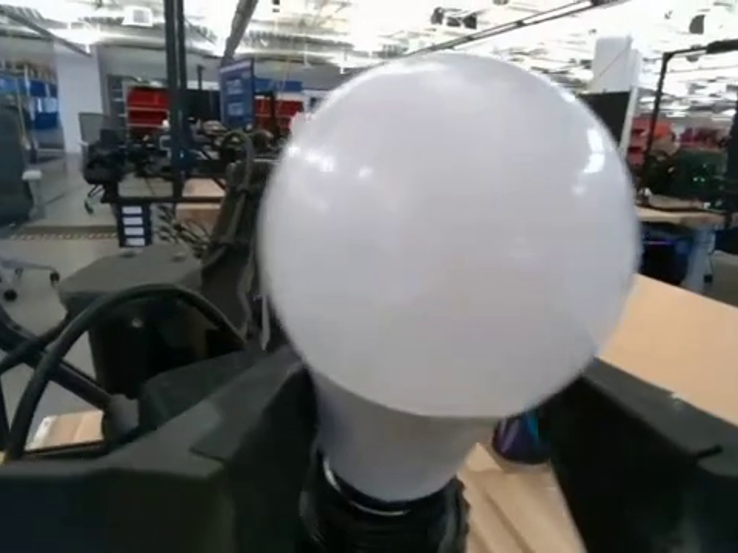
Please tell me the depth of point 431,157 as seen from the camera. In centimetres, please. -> 6 cm
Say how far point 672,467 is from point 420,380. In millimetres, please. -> 33 mm
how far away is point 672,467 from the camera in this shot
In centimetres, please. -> 6 cm
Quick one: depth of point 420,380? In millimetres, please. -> 68 mm
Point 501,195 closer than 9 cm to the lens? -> yes
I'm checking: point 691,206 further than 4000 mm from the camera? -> no
